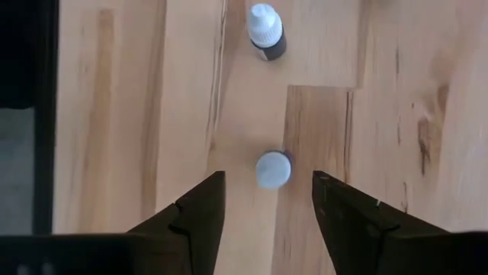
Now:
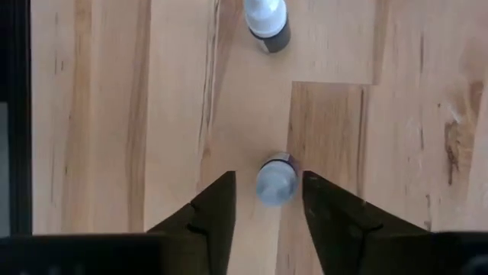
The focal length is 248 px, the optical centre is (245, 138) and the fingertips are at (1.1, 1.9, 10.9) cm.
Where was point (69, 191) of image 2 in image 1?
[87, 185]
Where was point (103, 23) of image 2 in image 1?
[123, 33]
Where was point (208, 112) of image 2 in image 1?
[215, 111]
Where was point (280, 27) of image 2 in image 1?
[277, 39]
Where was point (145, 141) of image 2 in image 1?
[158, 137]
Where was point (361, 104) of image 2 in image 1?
[347, 104]
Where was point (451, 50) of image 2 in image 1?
[422, 58]
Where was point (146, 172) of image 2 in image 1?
[158, 164]
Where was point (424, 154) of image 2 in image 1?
[400, 148]
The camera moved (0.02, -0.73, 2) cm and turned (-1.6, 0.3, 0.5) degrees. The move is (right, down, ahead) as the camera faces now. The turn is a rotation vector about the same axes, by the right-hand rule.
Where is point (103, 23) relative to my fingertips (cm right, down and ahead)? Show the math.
Same point in image 1: (123, 33)
Lens distortion: small
Without the rotation = (123, 33) rotated by (1.6, -0.3, -0.5) degrees = (119, 26)
Shift in x = 119 - 103 = 16 px
Pixels from centre = 119 - 245 = -126 px
Depth = (focal length * move right - pixels from centre * move ahead) / shift = (248 * 0.02 - (-126) * 2) / 16 = (4.96 - (-252)) / 16 = 256.96 / 16 = 16.1 cm
Right of the camera ~ -9.4 cm
Down from the camera ~ -7.6 cm
From the fingertips = (right, down, depth) - fingertips = (-9.4, -7.6, 16.1) - (1.1, 1.9, 10.9) = (-10.5, -9.5, 5.2) cm
Between the fingers? no
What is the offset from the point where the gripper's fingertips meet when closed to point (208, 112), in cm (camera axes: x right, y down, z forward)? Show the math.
Same point in image 1: (215, 111)
Lens distortion: small
Without the rotation = (215, 111) rotated by (1.6, -0.3, -0.5) degrees = (213, 104)
Shift in y = 104 - 112 = -8 px, too small to triangulate
Depth by eye ~ 14.4 cm
Right of the camera = (x - centre x) * depth / focal length = (208 - 245) * 14.4 / 248 = -2.1 cm
Down from the camera = (y - centre y) * depth / focal length = (112 - 138) * 14.4 / 248 = -1.5 cm
From the fingertips = (right, down, depth) - fingertips = (-2.1, -1.5, 14.4) - (1.1, 1.9, 10.9) = (-3.2, -3.4, 3.5) cm
Between the fingers? no
